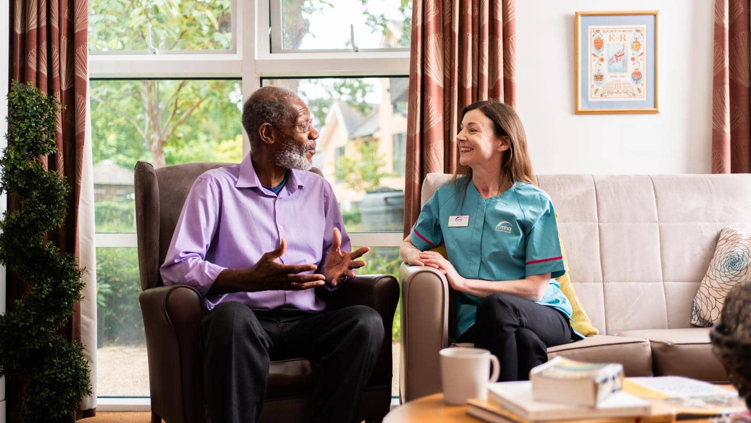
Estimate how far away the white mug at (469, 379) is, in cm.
115.2
